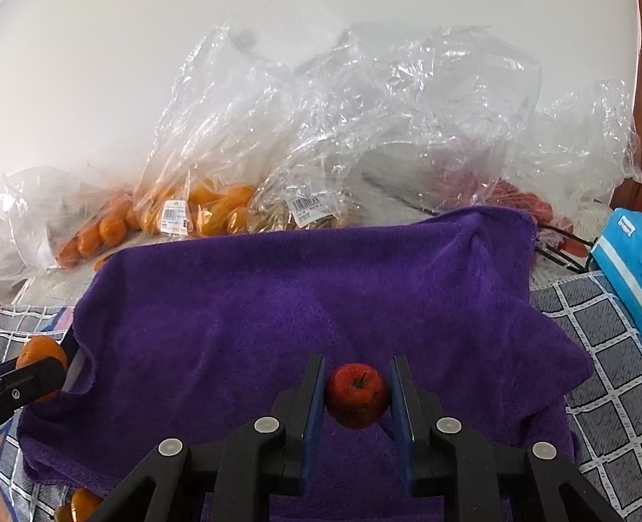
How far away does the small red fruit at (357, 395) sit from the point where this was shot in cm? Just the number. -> 10.0
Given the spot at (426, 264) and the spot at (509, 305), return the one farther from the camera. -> spot at (426, 264)
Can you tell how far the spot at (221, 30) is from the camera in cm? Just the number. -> 21.4
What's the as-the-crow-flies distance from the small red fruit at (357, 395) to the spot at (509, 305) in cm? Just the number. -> 11.8
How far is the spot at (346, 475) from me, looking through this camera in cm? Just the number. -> 13.0
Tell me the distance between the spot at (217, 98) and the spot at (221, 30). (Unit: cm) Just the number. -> 8.2
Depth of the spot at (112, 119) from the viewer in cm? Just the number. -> 35.7
